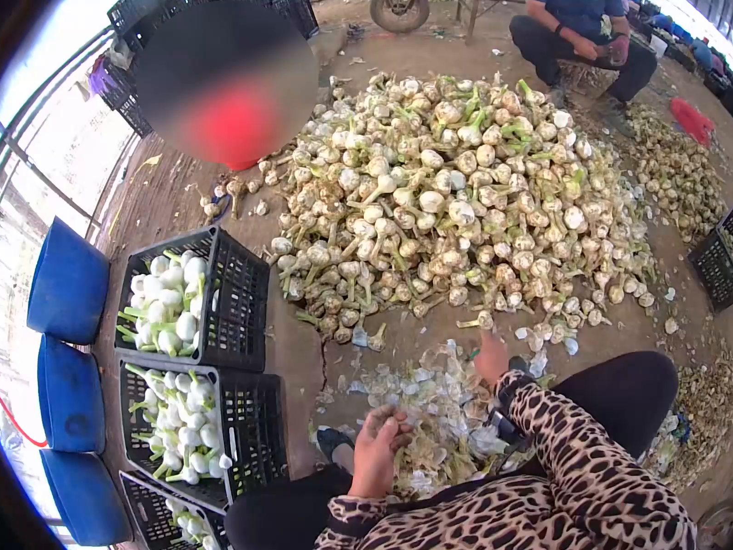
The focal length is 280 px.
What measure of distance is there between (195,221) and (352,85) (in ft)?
2.99

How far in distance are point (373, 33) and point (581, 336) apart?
2041 mm

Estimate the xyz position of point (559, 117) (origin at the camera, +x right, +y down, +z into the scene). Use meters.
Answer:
(0.512, -0.431, 0.540)

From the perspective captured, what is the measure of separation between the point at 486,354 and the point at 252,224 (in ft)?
2.28

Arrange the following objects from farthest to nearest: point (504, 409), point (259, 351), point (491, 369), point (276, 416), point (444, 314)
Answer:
1. point (444, 314)
2. point (259, 351)
3. point (276, 416)
4. point (491, 369)
5. point (504, 409)

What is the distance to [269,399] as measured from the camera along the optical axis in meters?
0.53

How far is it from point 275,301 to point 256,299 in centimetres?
4.8

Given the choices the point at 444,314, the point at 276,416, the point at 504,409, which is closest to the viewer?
the point at 504,409

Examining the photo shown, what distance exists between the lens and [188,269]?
0.54 m

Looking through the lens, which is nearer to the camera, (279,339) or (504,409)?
(504,409)

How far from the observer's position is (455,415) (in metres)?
0.55

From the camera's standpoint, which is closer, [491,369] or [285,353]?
[491,369]

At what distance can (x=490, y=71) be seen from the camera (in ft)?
3.11

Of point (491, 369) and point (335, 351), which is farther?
point (335, 351)

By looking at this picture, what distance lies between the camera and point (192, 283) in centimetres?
52.9

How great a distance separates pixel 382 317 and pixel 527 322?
1.263 ft

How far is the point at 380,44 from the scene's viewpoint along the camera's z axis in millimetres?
1244

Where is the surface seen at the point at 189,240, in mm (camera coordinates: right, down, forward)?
(-401, -74, 539)

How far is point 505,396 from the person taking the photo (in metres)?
0.40

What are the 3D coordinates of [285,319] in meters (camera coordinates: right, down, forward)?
(-0.195, 0.106, 0.655)

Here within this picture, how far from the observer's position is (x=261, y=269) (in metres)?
0.69

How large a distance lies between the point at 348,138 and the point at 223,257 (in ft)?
1.30

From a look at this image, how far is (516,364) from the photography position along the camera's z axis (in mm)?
610
